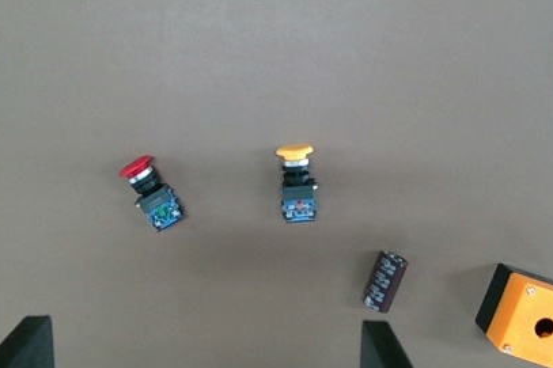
How far must the fingertips go to be at the red-capped button?
a: 409 mm
b: 238 mm
c: 139 mm
d: 81 mm
Answer: a
